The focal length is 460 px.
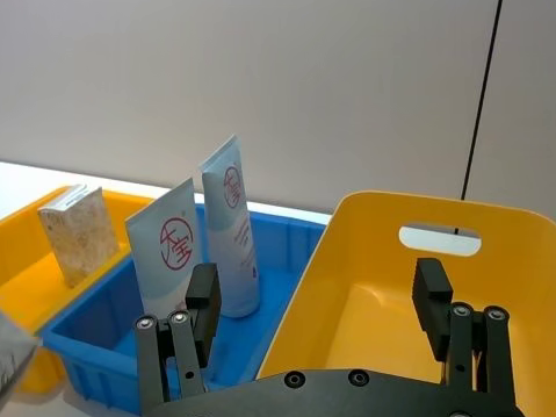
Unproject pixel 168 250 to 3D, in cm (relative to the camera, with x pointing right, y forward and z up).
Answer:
(-7.7, 32.5, -3.0)

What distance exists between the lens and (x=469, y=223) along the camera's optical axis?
415 millimetres

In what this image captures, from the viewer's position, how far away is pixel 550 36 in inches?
18.60

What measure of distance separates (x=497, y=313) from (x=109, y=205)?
0.512m

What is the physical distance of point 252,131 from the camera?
65.1 cm

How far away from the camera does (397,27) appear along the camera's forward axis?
1.710 feet

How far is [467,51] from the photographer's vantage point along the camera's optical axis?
0.507 metres

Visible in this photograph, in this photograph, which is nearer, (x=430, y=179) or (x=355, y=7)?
(x=355, y=7)

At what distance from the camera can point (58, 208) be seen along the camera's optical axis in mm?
467

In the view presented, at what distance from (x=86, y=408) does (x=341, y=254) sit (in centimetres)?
26.0

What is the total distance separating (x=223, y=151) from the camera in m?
0.398

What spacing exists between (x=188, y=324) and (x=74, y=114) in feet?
2.265

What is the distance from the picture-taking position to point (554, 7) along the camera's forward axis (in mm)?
460

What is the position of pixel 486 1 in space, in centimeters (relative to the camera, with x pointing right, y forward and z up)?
(22.2, 47.8, 22.0)

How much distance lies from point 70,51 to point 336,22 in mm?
407

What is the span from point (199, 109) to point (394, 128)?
0.277 m

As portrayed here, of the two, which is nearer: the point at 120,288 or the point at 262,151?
the point at 120,288

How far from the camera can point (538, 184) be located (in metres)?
0.549

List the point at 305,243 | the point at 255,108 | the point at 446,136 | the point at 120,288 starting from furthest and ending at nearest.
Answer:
the point at 255,108, the point at 446,136, the point at 305,243, the point at 120,288

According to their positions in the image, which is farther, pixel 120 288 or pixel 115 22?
pixel 115 22

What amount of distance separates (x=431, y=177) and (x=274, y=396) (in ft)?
1.716

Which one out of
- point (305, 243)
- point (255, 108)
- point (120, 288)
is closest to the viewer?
point (120, 288)

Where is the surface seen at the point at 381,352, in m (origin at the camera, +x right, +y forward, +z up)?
(0.096, 0.416, -0.134)
